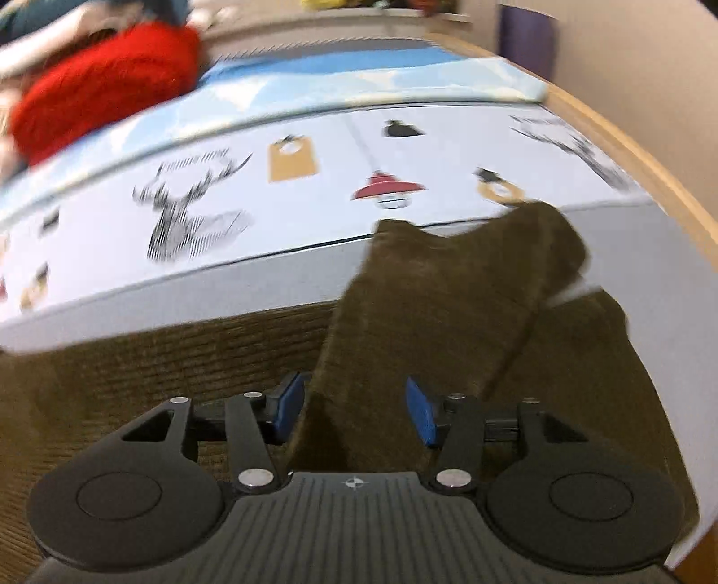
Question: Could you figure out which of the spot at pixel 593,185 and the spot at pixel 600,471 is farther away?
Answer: the spot at pixel 593,185

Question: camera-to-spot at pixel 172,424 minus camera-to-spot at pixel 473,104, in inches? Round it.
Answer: -18 inches

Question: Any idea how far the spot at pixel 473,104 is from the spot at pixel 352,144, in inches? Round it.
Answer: 11 inches

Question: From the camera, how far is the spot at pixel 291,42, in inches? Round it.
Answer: 38 inches

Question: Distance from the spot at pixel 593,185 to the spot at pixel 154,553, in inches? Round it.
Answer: 21 inches

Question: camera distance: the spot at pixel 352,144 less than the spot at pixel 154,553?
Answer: no

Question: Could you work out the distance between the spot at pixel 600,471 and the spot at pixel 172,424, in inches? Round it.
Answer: 4 inches

